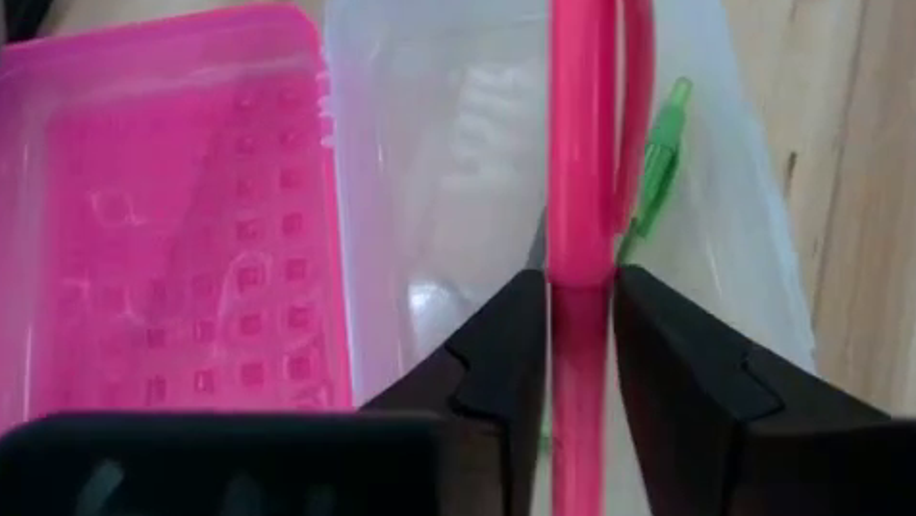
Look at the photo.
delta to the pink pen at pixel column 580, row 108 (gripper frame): left by 0 centimetres, up by 3 centimetres, back by 0 centimetres
